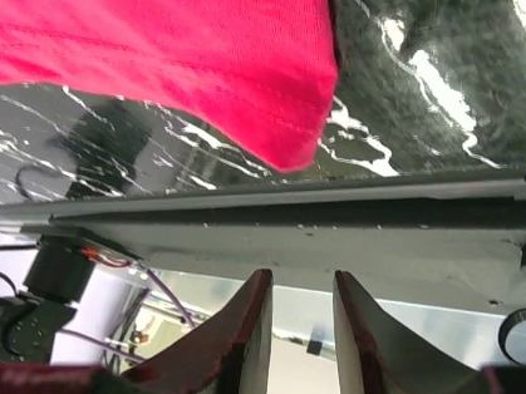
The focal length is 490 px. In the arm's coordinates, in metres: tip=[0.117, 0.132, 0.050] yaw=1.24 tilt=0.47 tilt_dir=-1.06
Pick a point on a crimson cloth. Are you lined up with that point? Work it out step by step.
Crimson cloth: at (192, 10)
Spot straight below the gripper: (345, 151)
Gap right in the picture ≈ -0.039 m
Gap up in the picture ≈ 0.056 m
Picture right, in the arm's axes = (cos(yaw), sin(yaw)) = (cos(1.24), sin(1.24)) = (0.325, 0.946)
Picture up, in the arm's axes = (-sin(yaw), cos(yaw)) = (-0.946, 0.325)
Move = gap right · picture right + gap up · picture up = -0.039 · (0.325, 0.946) + 0.056 · (-0.946, 0.325) = (-0.066, -0.019) m
New position = tip + move = (0.117, 0.132) + (-0.066, -0.019) = (0.051, 0.113) m
Distance to move = √((-0.066)² + (-0.019)²) = 0.069 m
Lined up (within 0.02 m)? 0.069 ≥ 0.02, so no
